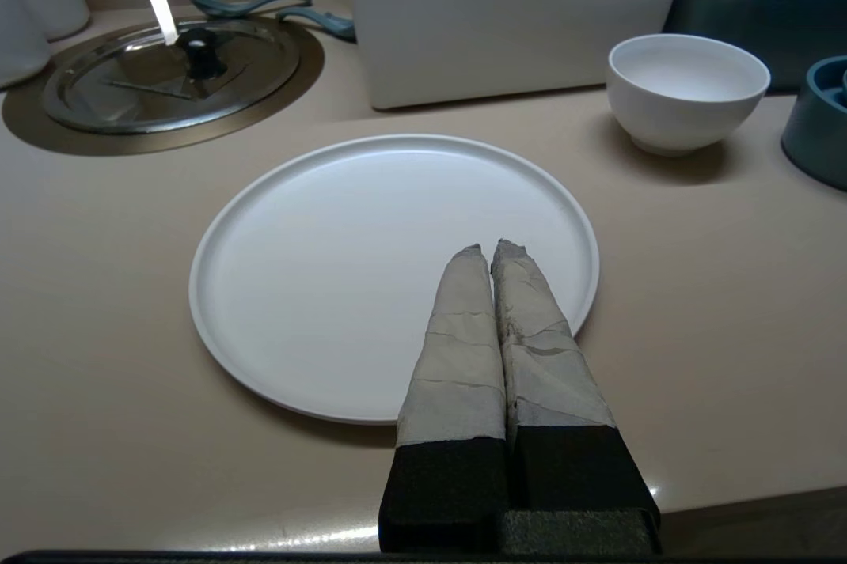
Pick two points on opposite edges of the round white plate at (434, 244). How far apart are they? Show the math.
Actual size ~ 24.2 cm
Edges: (213, 355), (560, 183)
Size in the image = sqrt((560 - 213)**2 + (355 - 183)**2) = 387 px
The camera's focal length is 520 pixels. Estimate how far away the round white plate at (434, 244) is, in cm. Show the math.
Distance from the camera = focal length * actual size / size in the image = 520 * 24.2 / 387 = 32.5 cm
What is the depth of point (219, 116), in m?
0.456
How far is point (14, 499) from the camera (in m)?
0.233
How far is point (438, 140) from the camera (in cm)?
39.9
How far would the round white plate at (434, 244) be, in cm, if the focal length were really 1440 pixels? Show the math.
Distance from the camera = focal length * actual size / size in the image = 1440 * 24.2 / 387 = 90.0 cm
